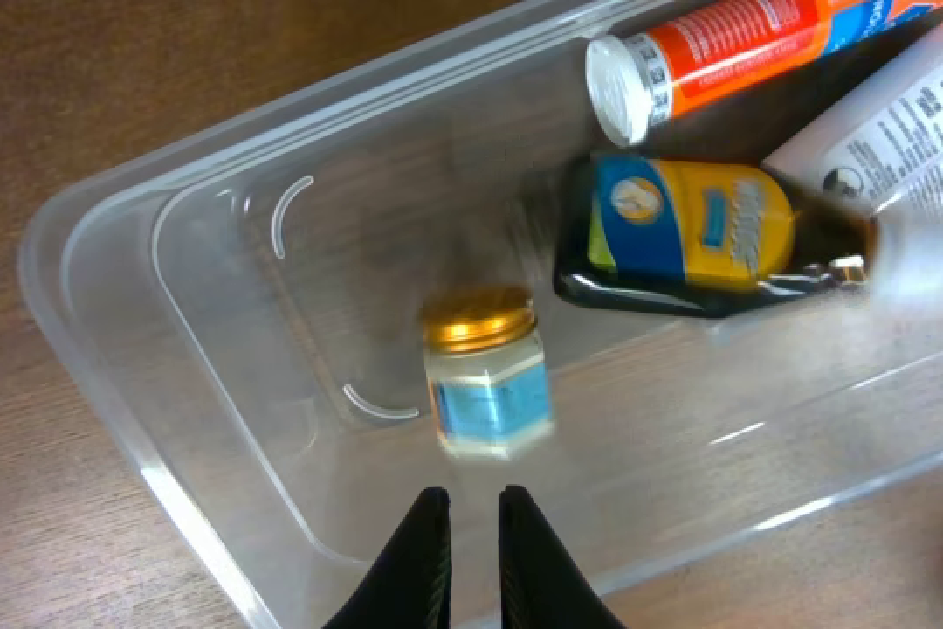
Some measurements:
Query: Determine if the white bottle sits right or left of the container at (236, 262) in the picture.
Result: Right.
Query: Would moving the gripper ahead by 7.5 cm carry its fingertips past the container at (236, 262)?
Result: No.
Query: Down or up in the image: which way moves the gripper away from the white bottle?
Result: Down.
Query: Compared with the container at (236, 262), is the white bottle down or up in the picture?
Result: Up.
